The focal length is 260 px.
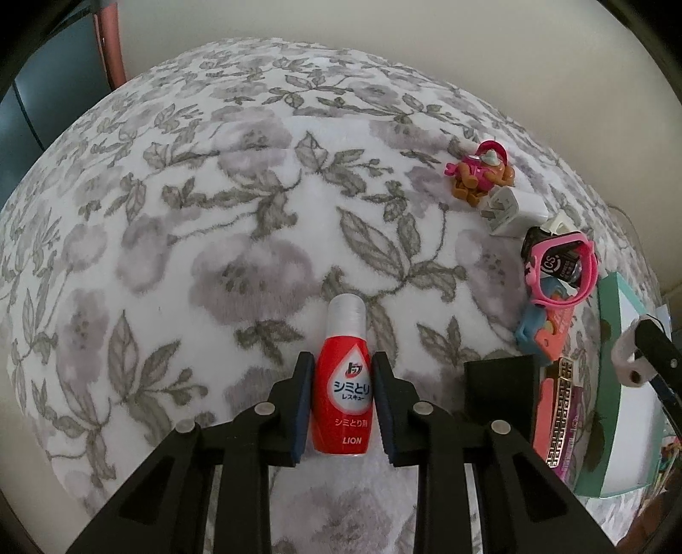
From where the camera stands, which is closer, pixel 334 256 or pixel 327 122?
pixel 334 256

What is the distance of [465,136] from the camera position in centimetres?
23.6

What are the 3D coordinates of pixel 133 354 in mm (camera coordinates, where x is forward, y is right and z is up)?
(114, -119, -36)

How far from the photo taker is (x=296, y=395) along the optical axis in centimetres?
8.5

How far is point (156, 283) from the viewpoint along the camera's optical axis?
0.432ft

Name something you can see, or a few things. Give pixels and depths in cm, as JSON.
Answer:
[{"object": "black adapter", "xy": [501, 388], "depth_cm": 10.7}, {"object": "floral blanket", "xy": [212, 256], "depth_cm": 14.3}, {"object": "small red bottle", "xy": [344, 392], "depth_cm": 9.8}]

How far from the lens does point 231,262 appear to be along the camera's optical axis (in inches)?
5.63

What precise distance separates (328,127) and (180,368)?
20.9 cm

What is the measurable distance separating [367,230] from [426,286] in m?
0.051

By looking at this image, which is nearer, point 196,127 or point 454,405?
point 454,405

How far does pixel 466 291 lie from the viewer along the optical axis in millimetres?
158

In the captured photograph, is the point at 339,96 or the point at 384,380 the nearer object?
the point at 384,380

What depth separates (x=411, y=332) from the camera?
142mm

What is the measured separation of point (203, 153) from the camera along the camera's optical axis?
0.176 m

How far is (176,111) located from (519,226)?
37.3cm

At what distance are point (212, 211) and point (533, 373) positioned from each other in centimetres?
21.0

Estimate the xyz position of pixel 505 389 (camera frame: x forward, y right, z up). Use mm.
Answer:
(104, 82, -48)

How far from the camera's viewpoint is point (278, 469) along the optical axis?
0.105 m
